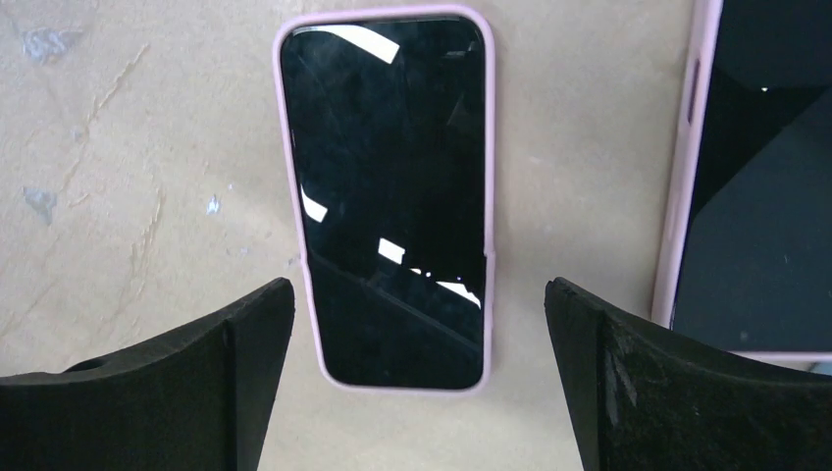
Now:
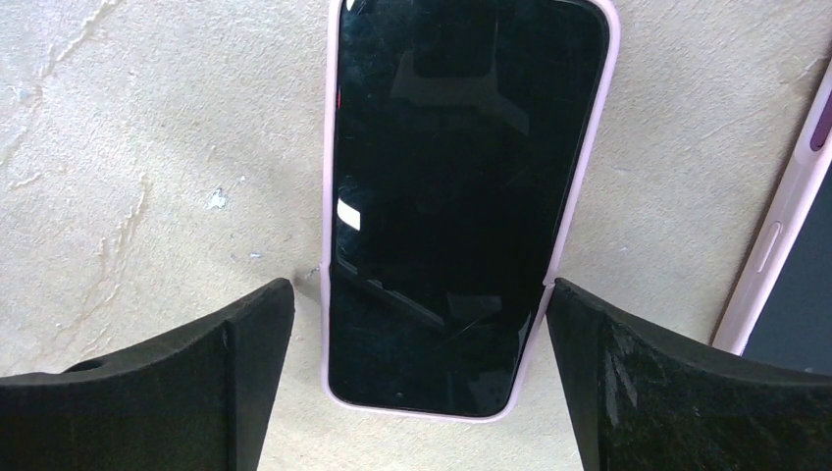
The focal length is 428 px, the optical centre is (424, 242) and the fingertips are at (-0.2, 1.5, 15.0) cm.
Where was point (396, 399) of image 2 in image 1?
[384, 378]
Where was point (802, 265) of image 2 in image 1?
[704, 229]
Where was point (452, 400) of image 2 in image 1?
[432, 375]
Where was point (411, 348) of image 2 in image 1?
[387, 327]
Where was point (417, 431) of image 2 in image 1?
[400, 408]
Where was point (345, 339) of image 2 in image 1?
[331, 323]
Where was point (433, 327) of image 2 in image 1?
[402, 306]
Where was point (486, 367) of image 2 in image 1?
[455, 340]
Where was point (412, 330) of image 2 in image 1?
[385, 310]
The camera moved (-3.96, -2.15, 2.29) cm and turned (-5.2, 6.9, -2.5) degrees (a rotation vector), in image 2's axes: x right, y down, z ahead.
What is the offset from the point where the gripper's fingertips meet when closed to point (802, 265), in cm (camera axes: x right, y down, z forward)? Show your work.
Same point in image 1: (704, 229)
Lens distortion: small
Corrected for the turn = (704, 229) rotated by (5.2, -6.9, 2.5) degrees = (638, 202)
Parallax in x = 638 - 802 = -164 px
Pixels from centre = 638 - 424 = 214 px
Depth = (focal length × move right - pixels from centre × move ahead) / parallax = (428 × (-3.96) - 214 × 2.29) / (-164) = (-1694.88 - 490.06) / (-164) = -2184.94 / (-164) = 13.3 cm
Right of the camera ≈ 11.9 cm
Down from the camera ≈ 0.7 cm
From the fingertips = (right, down, depth) - fingertips = (11.9, 0.7, 13.3) - (-0.2, 1.5, 15.0) = (12.1, -0.8, -1.7) cm
Between the fingers? no
